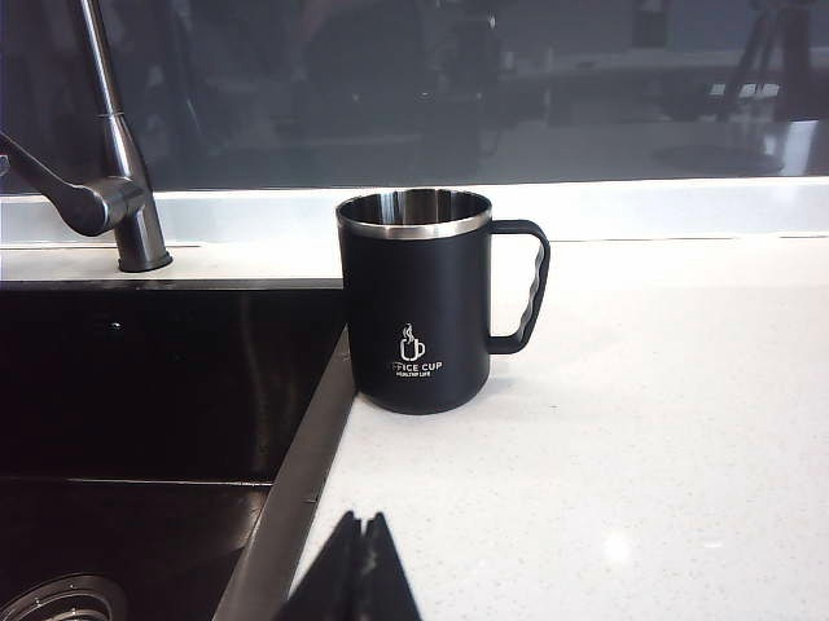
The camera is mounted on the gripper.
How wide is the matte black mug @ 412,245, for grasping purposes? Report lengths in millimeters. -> Probably around 110 millimeters.
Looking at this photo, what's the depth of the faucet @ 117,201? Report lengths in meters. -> Maybe 0.508 meters.
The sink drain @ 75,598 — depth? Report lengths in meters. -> Somewhere near 0.464 meters.
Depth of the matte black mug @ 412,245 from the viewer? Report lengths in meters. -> Looks like 0.284 meters.
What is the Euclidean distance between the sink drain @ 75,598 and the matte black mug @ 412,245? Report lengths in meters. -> 0.414 meters or so.
